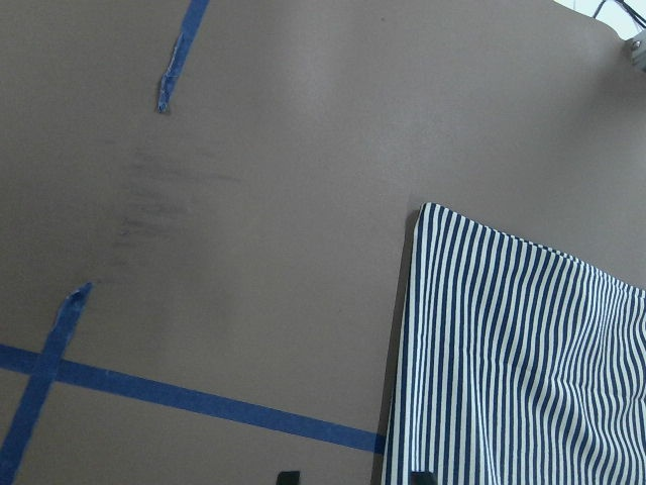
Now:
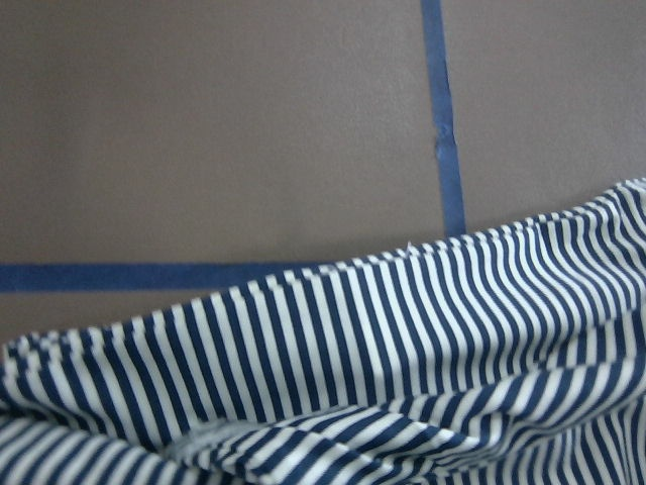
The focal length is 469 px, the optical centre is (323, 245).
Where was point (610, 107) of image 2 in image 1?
out of view
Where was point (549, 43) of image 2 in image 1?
out of view
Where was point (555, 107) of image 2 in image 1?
out of view
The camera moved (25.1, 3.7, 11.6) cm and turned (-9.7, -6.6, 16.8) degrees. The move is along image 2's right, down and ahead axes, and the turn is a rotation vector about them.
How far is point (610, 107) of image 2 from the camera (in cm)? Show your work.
In image 1: out of view, so can't triangulate
Depth by eye ≈ 22.3 cm
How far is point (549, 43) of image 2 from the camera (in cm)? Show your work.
In image 1: out of view, so can't triangulate
Depth by eye ≈ 22.2 cm
